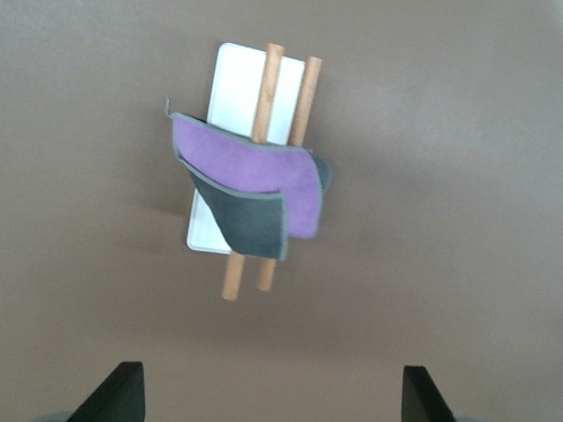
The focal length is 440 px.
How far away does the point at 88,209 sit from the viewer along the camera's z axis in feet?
1.659

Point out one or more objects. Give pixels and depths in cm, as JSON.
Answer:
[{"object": "towel", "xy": [266, 180], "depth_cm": 40.0}]

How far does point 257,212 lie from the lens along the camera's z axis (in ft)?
1.319

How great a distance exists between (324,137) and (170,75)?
19.0cm

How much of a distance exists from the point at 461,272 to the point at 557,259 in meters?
0.181

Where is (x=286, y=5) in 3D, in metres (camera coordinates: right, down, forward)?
(0.005, -0.225, 0.485)

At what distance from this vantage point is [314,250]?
583 mm

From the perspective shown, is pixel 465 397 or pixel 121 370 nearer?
pixel 121 370

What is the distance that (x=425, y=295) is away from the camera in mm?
648

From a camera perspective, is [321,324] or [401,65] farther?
[321,324]

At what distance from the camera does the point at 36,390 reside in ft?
1.829

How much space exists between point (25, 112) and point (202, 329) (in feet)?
1.069

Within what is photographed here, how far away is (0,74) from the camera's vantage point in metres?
0.449

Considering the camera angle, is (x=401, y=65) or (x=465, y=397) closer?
(x=401, y=65)

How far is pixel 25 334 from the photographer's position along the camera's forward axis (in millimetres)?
533

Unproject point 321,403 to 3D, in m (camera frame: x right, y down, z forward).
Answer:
(0.061, 0.298, 0.666)

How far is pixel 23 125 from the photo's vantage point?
0.466m

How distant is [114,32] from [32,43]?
0.079m
